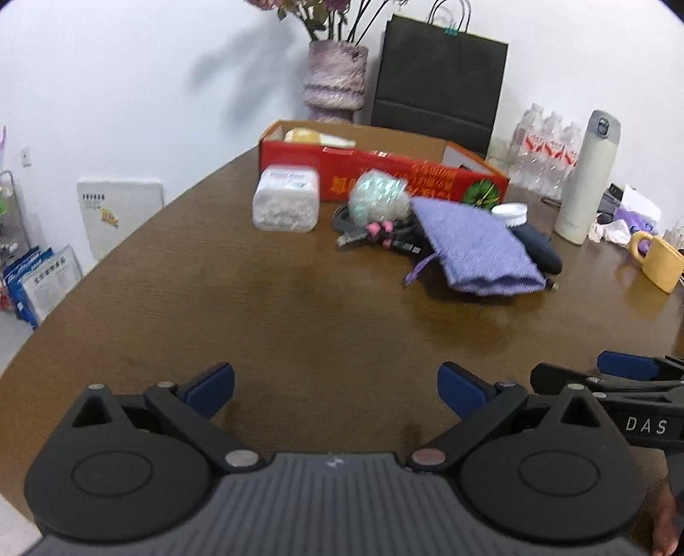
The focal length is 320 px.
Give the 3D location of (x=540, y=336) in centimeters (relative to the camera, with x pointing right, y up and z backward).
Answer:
(16.7, -4.1, -22.3)

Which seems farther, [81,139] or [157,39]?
[81,139]

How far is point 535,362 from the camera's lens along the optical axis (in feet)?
0.649

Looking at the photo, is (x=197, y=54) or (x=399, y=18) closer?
(x=399, y=18)

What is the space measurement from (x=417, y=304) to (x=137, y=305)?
20.7 centimetres

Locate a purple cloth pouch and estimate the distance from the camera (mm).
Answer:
[475,250], 234 mm

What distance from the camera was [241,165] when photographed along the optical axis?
19.03 inches

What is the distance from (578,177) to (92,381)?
2.048ft

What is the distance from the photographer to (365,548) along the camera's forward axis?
36mm

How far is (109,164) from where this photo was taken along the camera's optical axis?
2.574ft

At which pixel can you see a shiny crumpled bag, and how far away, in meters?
(376, 199), 0.288 meters

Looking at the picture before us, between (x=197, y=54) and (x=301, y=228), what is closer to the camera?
(x=301, y=228)

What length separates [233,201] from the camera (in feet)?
1.163

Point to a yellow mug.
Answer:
(658, 263)

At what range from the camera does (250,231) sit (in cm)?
29.9

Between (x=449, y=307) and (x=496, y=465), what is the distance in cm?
19.6

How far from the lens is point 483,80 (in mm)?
492

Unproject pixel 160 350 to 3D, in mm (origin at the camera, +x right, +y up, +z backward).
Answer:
(-106, -38, -169)

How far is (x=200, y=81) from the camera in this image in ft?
2.112

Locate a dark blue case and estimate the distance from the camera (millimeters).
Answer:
(539, 250), 272 millimeters

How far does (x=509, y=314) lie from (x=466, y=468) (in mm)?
223

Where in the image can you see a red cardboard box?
(387, 167)

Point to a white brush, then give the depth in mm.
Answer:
(509, 213), 298 mm
